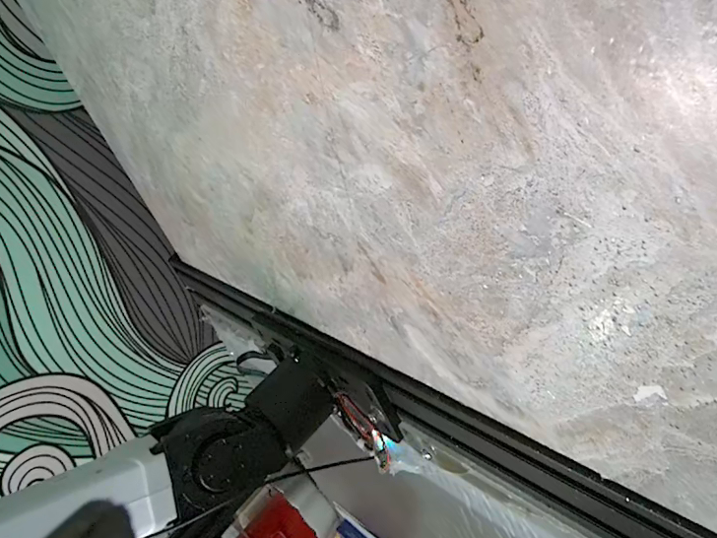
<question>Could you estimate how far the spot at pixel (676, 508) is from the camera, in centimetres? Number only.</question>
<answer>32.8</answer>
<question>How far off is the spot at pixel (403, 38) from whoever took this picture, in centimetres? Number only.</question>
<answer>24.9</answer>
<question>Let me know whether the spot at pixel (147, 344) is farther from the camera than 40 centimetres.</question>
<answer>Yes</answer>
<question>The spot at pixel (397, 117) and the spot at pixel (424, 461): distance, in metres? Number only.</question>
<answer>0.335</answer>
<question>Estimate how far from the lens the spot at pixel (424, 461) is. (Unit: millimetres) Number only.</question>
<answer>551</answer>
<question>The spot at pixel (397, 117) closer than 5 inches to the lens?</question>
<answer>No</answer>
